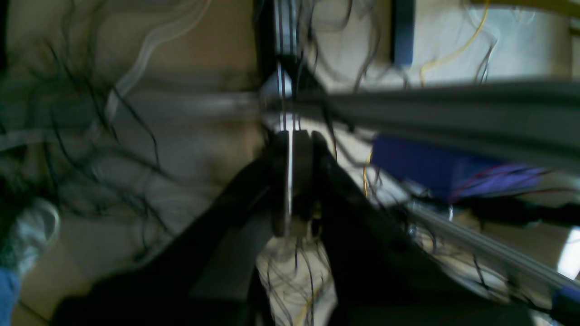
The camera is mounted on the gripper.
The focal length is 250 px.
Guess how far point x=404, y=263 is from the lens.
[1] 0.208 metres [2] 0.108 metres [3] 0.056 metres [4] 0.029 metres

[3]

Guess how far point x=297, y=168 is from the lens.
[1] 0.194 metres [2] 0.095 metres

[2]

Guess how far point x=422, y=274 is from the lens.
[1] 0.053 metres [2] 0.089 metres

[1]

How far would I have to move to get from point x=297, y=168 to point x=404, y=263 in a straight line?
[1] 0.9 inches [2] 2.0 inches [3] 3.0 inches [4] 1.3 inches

[2]

